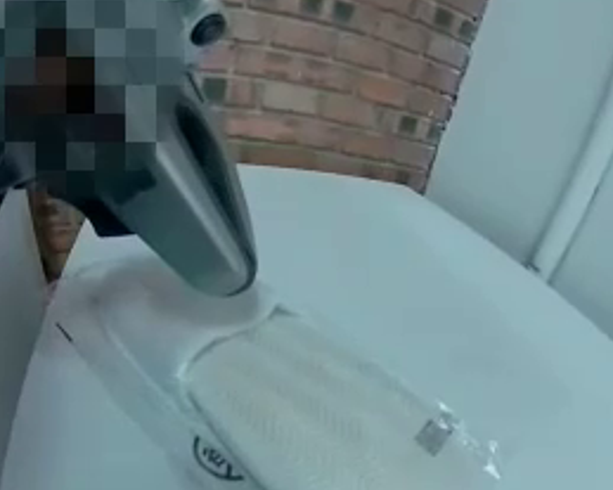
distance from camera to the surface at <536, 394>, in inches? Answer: 9.5 inches.
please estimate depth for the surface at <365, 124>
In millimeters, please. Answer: 824 millimeters.
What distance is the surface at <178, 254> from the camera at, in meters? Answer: 0.151 meters.
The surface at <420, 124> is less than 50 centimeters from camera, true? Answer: No.
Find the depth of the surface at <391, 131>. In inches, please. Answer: 33.2 inches.
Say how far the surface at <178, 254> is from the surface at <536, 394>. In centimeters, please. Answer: 28.0 centimeters.
